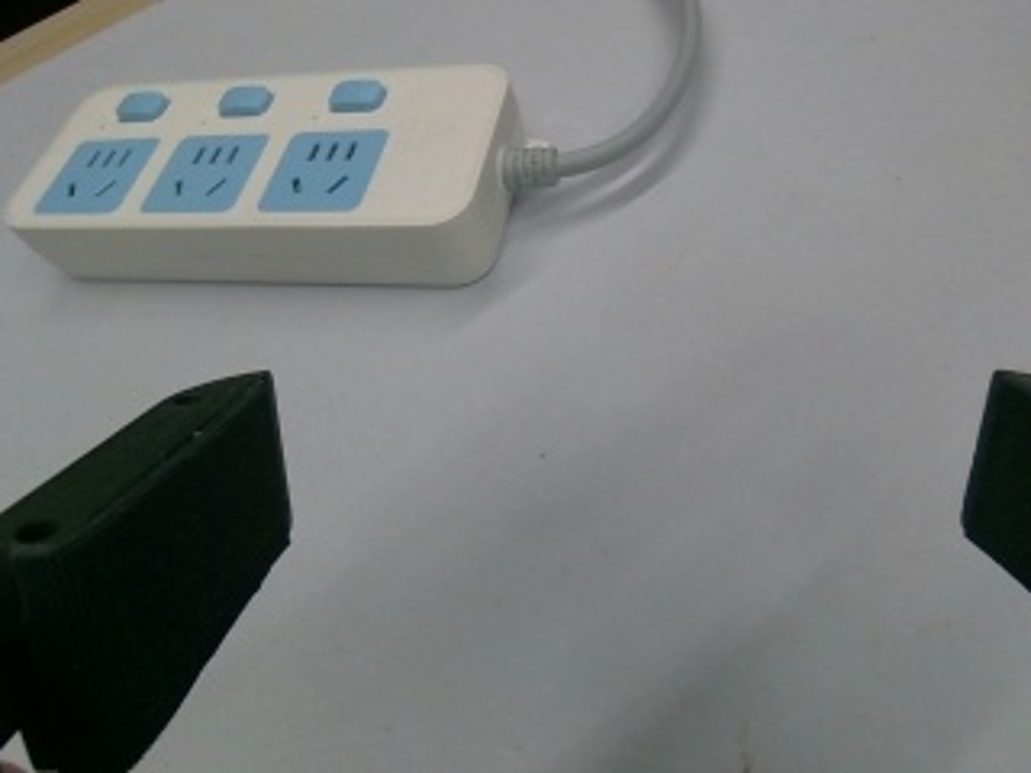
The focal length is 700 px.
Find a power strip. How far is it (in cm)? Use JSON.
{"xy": [269, 178], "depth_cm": 21.3}
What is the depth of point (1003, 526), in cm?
8.6
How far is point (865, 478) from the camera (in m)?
0.166
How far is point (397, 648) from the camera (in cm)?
16.4
